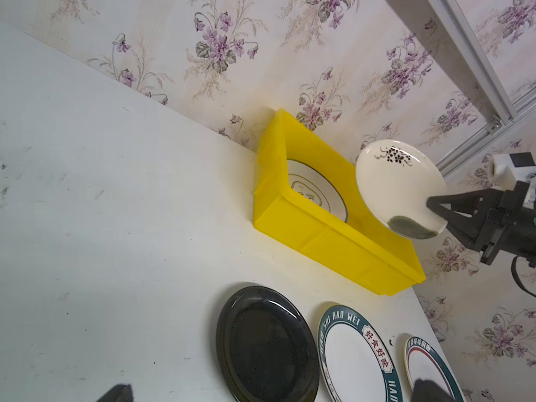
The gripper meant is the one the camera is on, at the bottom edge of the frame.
- the lettered plate near column 358, row 370 lateral offset relative to the gripper: 13.0 cm right
- gripper lateral delta to the black plate near column 265, row 342: 0.9 cm left
- approach-axis distance from fingertips to the black plate near column 265, row 342: 19.9 cm
